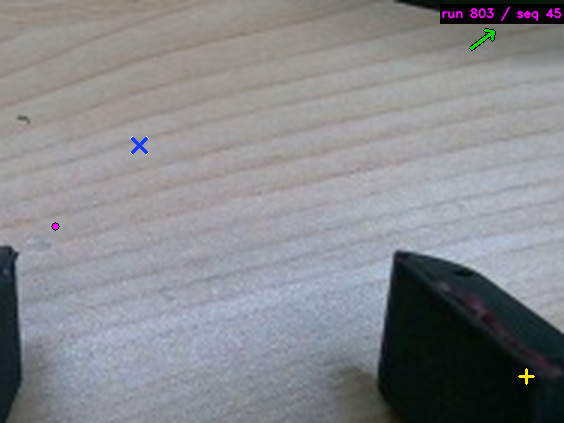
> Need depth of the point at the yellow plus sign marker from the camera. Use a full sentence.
From where the picture was taken, the point at the yellow plus sign marker is about 7.1cm away.
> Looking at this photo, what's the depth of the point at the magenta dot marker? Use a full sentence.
From the viewpoint of this photo, the point at the magenta dot marker is 11.5cm away.
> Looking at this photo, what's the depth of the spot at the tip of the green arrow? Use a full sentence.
In this image, the depth of the spot at the tip of the green arrow is roughly 16.8cm.
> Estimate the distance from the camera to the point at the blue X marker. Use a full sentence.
From the viewpoint of this photo, the point at the blue X marker is 12.9cm away.
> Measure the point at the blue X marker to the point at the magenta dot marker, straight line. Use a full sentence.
The Euclidean distance from the point at the blue X marker to the point at the magenta dot marker measures 2.5cm.
